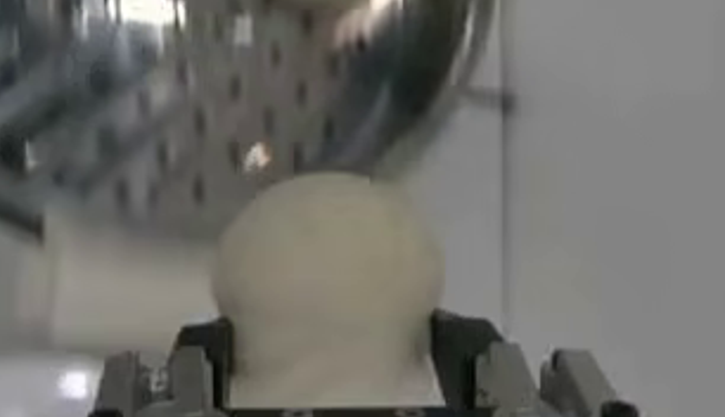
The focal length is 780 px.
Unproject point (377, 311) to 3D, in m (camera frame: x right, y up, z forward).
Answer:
(0.004, -0.029, 0.224)

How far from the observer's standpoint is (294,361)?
0.216m

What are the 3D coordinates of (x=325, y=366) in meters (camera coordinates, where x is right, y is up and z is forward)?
(-0.011, -0.043, 0.217)

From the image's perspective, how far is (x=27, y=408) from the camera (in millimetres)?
427

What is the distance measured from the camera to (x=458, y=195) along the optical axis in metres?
0.588

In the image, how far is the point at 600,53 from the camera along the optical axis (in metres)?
0.598

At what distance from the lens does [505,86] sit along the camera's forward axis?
61.8cm

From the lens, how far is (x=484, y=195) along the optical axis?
0.600 m

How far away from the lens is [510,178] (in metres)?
0.611

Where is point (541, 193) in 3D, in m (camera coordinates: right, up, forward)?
(0.135, 0.013, 0.610)

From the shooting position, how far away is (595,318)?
1.855 feet

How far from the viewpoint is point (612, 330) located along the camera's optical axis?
1.825 ft
